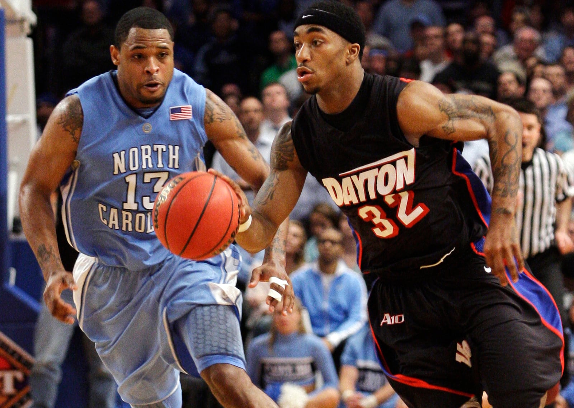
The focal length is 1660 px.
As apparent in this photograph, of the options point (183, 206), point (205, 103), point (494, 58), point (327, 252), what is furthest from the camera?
point (494, 58)

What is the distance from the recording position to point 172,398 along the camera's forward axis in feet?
27.9

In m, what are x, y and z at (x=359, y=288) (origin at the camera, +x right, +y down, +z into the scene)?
(0.60, 0.70, 13.75)

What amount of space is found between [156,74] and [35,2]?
50.2 ft

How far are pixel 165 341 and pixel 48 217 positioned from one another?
0.81 metres

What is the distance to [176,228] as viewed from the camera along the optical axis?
6738 mm

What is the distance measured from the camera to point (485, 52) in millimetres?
18719

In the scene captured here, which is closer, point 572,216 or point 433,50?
point 572,216

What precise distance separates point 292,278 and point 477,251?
672 centimetres

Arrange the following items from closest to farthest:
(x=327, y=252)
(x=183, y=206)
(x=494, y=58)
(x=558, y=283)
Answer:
(x=183, y=206)
(x=558, y=283)
(x=327, y=252)
(x=494, y=58)

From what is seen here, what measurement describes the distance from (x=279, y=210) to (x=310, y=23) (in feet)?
3.04

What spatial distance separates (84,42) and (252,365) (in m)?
6.60

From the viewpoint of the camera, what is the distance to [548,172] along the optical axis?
11.4 m

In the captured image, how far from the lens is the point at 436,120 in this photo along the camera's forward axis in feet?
22.7

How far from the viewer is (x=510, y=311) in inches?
277

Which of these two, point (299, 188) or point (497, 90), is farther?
point (497, 90)

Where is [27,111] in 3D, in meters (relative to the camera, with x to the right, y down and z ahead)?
(-2.12, -0.75, 13.54)

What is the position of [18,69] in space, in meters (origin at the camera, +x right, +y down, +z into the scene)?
(-2.19, -1.10, 13.54)

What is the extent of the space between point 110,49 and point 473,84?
9.88 metres

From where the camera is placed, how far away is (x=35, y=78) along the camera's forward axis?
20.7m

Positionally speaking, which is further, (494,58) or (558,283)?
(494,58)

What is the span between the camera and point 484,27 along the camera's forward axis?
1931 centimetres

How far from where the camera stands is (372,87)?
23.5 ft
